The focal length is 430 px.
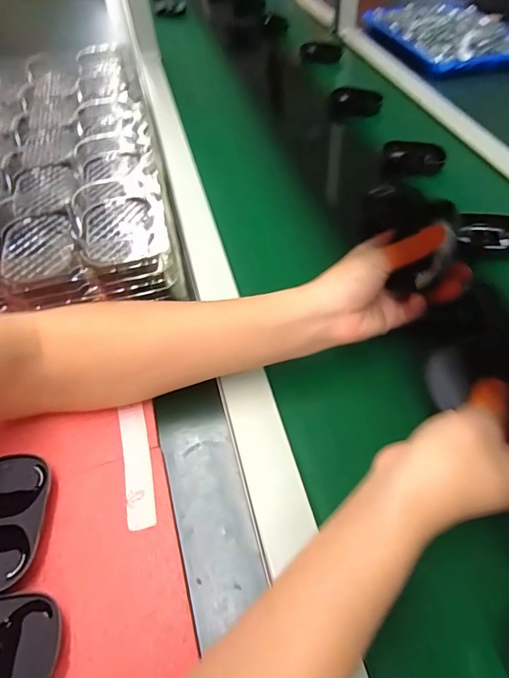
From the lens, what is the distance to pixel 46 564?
0.984 ft

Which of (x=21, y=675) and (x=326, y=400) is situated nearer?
(x=21, y=675)

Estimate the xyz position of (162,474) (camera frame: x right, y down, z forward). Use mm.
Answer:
(-67, 101, 332)

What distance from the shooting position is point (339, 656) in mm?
209

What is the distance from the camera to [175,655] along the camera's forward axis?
0.869 ft

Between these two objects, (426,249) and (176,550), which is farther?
(426,249)

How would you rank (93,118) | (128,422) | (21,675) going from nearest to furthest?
(21,675)
(128,422)
(93,118)

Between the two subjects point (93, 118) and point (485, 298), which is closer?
point (485, 298)

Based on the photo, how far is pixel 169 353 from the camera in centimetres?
33.7

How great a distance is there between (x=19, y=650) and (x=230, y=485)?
151 mm

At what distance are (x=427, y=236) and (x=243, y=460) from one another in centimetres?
22.9

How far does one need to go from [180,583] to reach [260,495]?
7.7 centimetres

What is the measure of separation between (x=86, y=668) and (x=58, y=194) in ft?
1.328

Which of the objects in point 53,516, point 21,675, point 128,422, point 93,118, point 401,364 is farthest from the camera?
point 93,118

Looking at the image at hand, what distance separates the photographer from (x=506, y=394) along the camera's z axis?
278 millimetres

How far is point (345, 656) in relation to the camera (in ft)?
0.686

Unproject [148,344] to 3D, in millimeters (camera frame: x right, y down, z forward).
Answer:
(-80, 4, 334)

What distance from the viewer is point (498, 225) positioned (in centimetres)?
48.5

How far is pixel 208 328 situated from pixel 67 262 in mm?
147

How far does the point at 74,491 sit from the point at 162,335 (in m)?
0.129

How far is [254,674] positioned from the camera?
21.2cm

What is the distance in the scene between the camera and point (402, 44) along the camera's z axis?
0.808 m

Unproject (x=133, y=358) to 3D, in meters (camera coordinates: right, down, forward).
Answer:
(-0.090, 0.014, 0.333)
